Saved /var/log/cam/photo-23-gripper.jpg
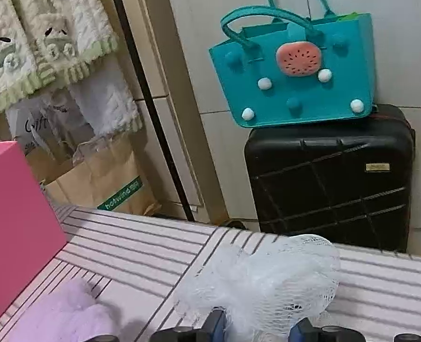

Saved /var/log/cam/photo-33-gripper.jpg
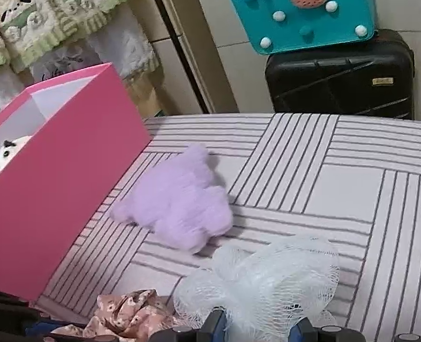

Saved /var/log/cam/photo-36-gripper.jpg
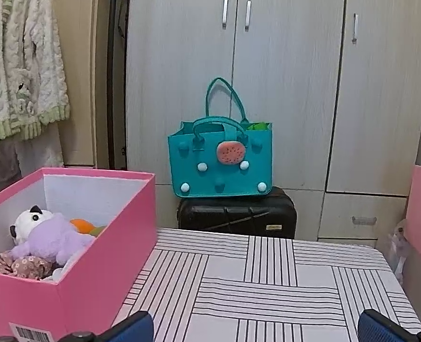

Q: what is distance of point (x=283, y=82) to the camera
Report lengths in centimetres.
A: 113.7 cm
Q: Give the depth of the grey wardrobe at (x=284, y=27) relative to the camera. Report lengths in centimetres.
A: 108.4 cm
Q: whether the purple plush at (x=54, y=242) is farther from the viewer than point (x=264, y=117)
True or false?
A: false
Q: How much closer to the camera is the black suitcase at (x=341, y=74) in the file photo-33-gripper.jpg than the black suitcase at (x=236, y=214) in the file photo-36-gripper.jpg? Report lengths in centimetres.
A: 27.7 cm
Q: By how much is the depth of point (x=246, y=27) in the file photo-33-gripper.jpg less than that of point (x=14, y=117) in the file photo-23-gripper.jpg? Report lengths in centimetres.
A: 52.3 cm
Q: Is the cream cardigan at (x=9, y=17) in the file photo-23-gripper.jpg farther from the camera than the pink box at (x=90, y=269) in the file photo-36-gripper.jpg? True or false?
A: true
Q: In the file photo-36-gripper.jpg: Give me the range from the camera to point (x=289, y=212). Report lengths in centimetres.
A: 103.8 cm
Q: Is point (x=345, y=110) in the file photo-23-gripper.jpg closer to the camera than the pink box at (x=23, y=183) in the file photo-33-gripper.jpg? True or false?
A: false
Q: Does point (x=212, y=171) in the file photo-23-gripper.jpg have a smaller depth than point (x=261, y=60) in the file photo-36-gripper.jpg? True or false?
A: false
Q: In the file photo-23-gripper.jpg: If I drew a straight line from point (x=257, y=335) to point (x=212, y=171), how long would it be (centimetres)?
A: 124.7 cm
